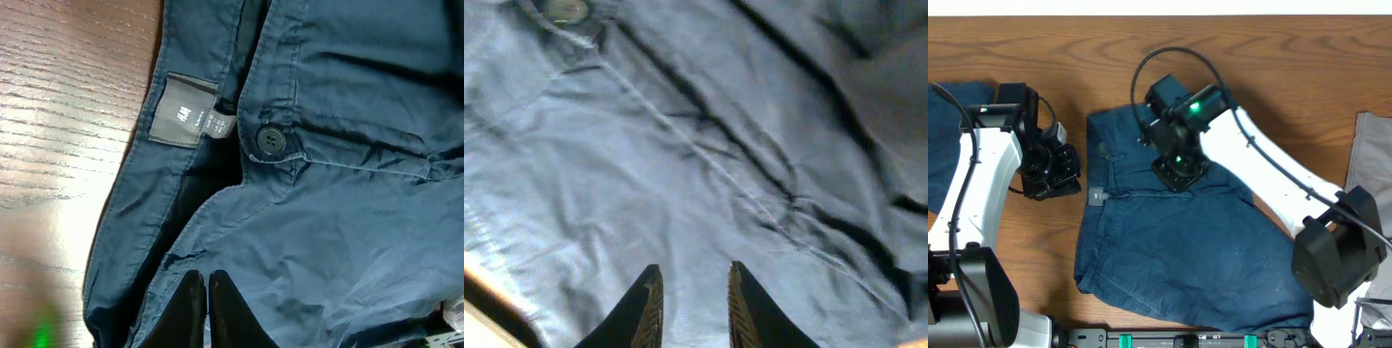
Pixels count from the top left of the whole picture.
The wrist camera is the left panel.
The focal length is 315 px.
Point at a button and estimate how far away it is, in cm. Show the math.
Location: (271, 141)
Endpoints: (268, 154), (274, 128)
Apparent size = √((274 - 268)² + (154 - 128)²) = 27 px
Physical size ≈ 1.6 cm
Depth = focal length × physical size / apparent size = 315 × 1.6 / 27 = 18.7 cm
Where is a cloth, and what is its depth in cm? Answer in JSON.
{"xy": [331, 213], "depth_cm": 26.2}
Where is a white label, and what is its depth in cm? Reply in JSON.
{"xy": [190, 120], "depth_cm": 18.4}
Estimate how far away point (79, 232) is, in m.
0.21
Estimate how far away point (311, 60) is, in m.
0.18
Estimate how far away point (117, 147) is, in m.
0.18
